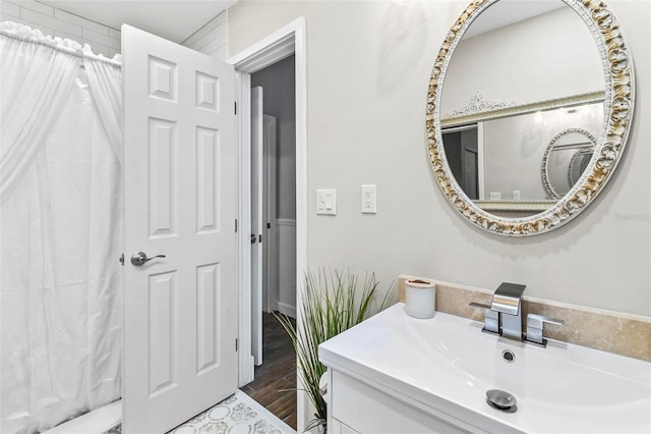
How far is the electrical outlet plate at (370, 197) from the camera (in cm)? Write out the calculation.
Endpoints: (369, 184), (369, 214)
Real size ≈ 12.3 cm
Size in the image = 214 - 184 = 30 px
Focal length ≈ 320 px
Distance = focal length · real size / size in the image = 320 · 12.3 / 30 = 131.2 cm
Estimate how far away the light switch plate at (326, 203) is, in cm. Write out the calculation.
Endpoints: (326, 188), (326, 215)
Real size ≈ 12.5 cm
Size in the image = 215 - 188 = 27 px
Distance = focal length · real size / size in the image = 320 · 12.5 / 27 = 148.1 cm
